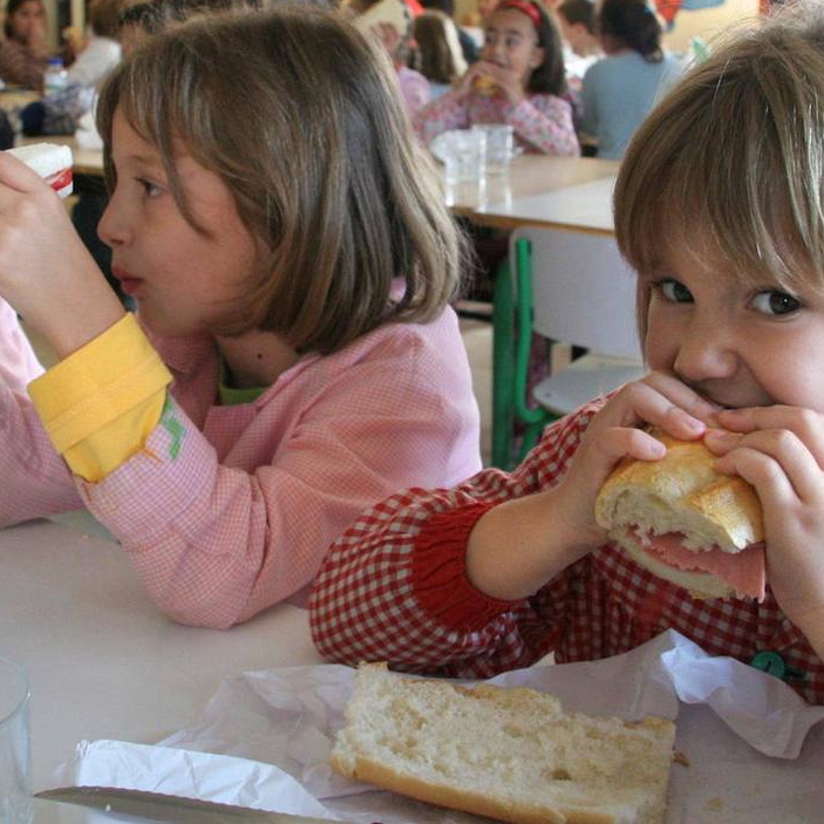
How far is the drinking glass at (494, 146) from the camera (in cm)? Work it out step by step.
Edges: (496, 124), (496, 174)
Physical size: about 16.8 cm
Size in pixels = 174 - 124 = 50 px
Focal length: about 1270 px
Depth = focal length * physical size / size in pixels = 1270 * 16.8 / 50 = 426.7 cm
